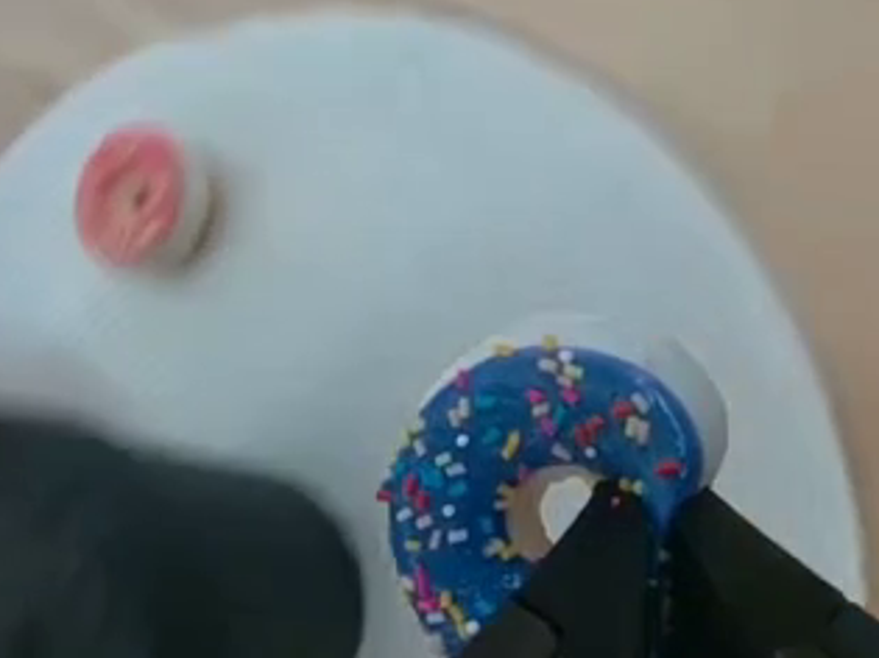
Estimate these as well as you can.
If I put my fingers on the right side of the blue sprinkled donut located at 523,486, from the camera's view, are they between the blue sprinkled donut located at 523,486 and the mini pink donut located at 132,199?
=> No.
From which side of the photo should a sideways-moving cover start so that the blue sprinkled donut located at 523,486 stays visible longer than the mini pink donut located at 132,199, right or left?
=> Left.
